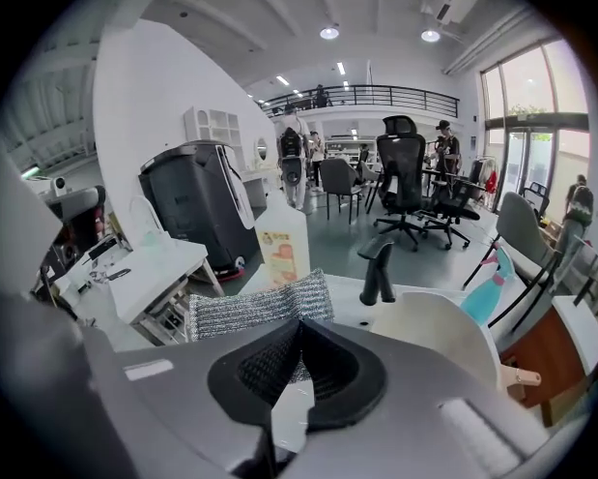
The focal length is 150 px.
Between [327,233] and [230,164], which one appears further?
[327,233]

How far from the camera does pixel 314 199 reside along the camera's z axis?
3122mm

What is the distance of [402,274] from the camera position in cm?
101.1

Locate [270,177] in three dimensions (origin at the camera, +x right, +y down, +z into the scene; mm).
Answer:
(-653, -1440, 3230)

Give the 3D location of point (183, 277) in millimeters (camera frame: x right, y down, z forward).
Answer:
(-529, 166, 552)

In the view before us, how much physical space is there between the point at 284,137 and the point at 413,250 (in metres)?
2.116

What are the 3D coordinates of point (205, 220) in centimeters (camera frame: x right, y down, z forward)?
(-64.9, -13.8, 91.2)

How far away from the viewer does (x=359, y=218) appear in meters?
2.029

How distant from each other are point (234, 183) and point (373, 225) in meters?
1.675

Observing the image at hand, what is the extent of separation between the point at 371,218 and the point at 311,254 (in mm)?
1201

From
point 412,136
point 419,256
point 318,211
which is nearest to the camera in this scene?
point 412,136

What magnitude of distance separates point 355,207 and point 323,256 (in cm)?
155.5

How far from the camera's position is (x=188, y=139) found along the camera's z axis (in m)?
1.657

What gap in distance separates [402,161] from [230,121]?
110.52 inches

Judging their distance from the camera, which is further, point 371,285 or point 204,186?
point 204,186

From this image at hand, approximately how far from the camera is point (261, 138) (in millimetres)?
3203

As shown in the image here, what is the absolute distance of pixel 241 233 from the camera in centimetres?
122.9

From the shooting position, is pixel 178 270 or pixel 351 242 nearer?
pixel 178 270

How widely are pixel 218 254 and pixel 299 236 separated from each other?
98.3 centimetres

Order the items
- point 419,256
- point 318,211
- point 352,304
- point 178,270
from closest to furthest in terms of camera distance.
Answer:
point 352,304 < point 178,270 < point 419,256 < point 318,211

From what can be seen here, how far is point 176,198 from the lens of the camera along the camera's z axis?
0.809 meters

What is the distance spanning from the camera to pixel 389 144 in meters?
1.047

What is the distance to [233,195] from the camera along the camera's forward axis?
1.123m
